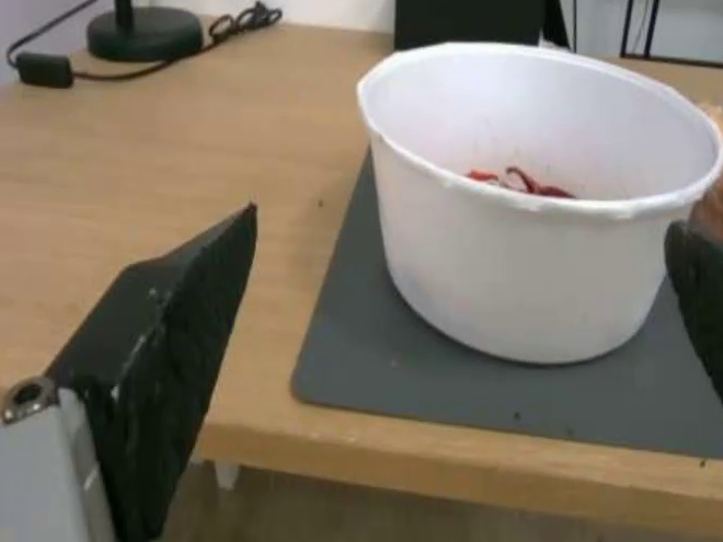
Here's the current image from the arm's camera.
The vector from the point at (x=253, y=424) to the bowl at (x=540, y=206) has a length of 177mm.
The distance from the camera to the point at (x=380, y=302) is 361mm.
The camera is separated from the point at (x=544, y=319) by 292mm.
